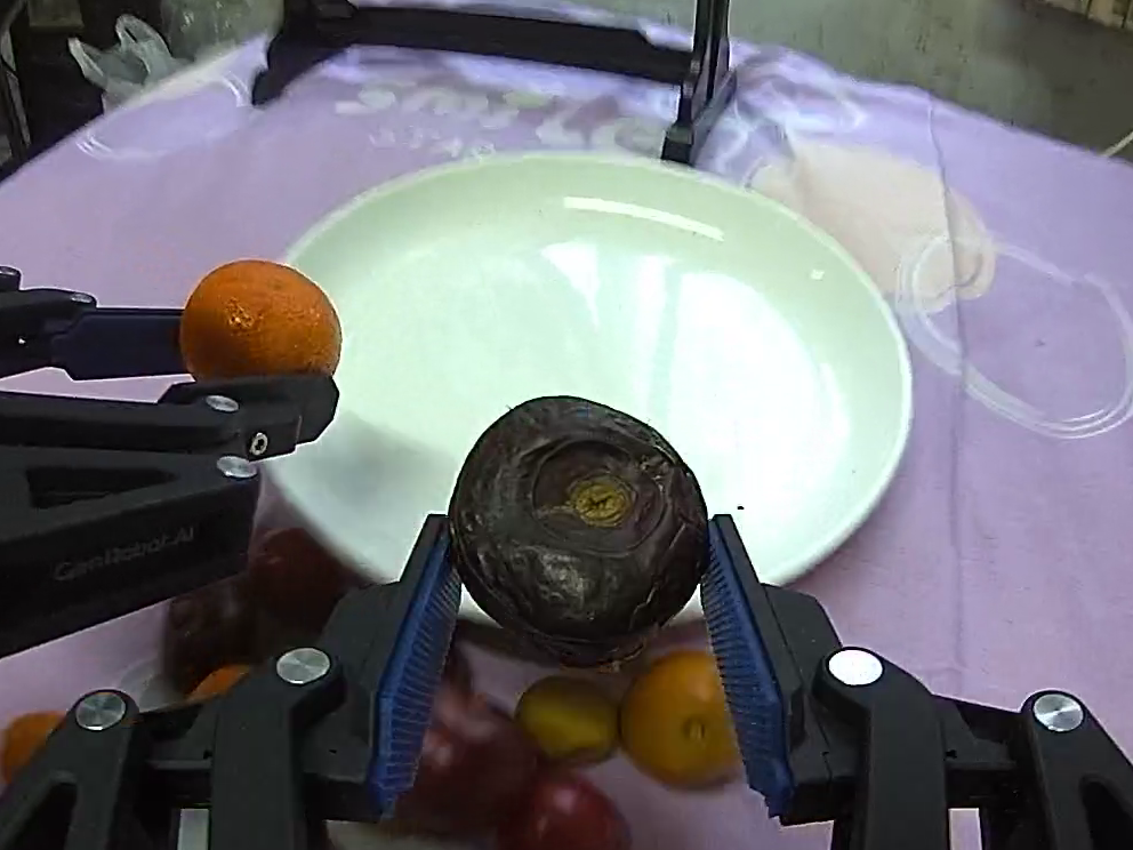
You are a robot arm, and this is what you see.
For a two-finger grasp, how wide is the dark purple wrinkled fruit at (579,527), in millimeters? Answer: The width across the dark purple wrinkled fruit at (579,527) works out to 44 millimeters.
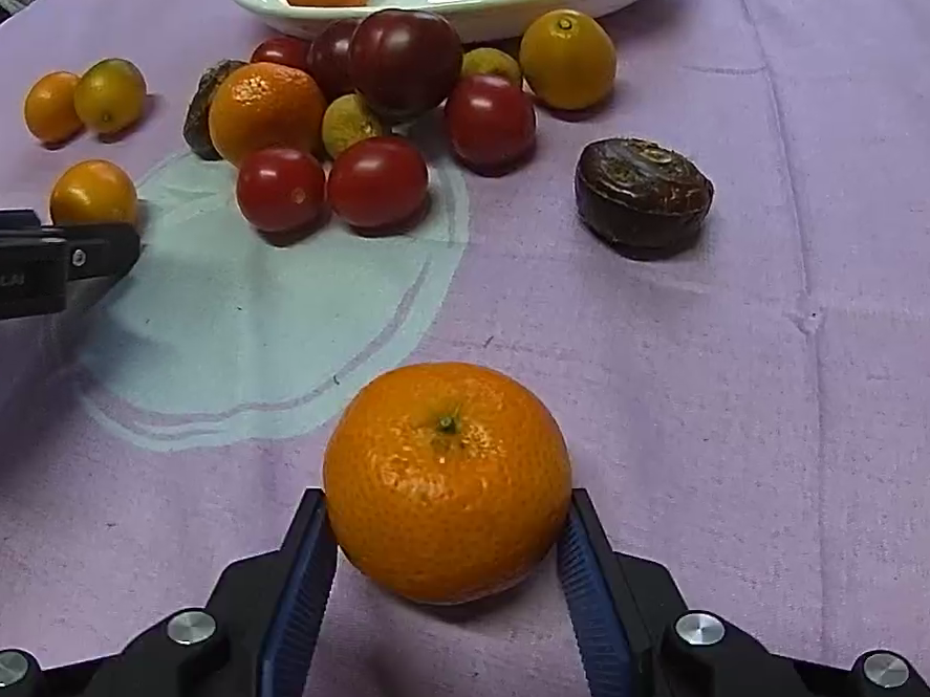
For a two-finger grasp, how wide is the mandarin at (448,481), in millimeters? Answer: The width across the mandarin at (448,481) works out to 41 millimeters.
